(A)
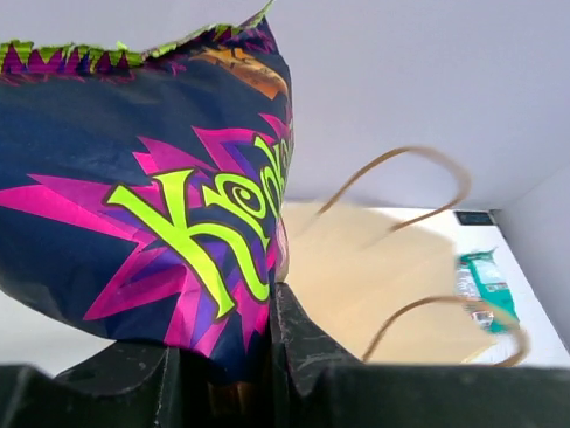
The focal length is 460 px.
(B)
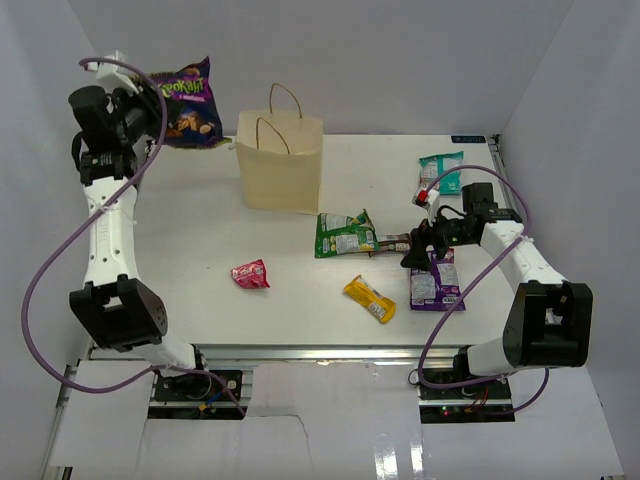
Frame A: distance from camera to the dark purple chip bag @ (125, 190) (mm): 103
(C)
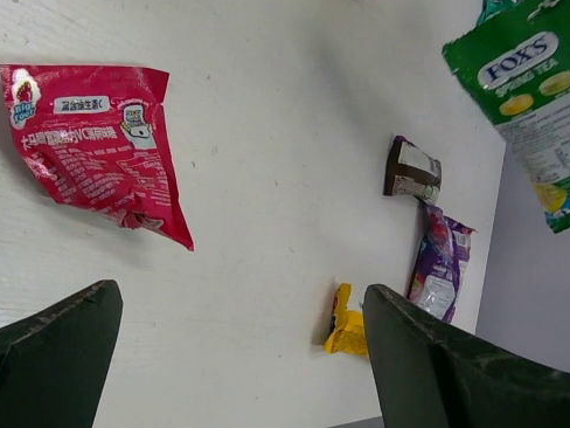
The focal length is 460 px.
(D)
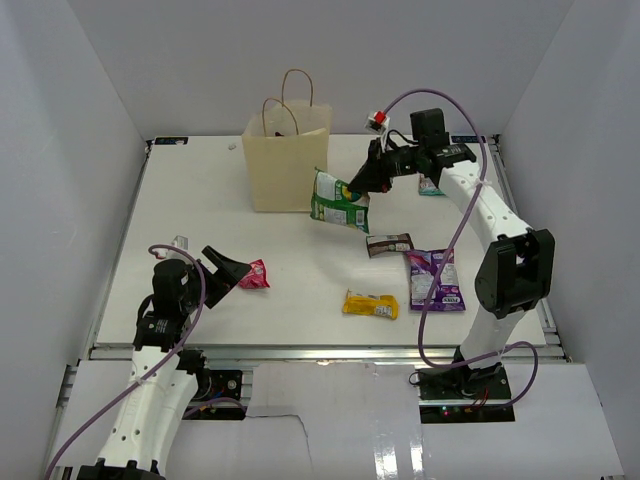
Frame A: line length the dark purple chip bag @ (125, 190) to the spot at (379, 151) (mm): 640
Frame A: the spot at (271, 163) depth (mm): 142
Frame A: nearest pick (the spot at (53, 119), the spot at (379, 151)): spot at (53, 119)
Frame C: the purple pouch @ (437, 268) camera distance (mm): 538
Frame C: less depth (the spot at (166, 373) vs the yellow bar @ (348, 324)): spot at (166, 373)
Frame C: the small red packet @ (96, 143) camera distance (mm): 223
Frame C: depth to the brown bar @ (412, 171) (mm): 489
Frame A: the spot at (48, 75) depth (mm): 135
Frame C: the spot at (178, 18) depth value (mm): 268
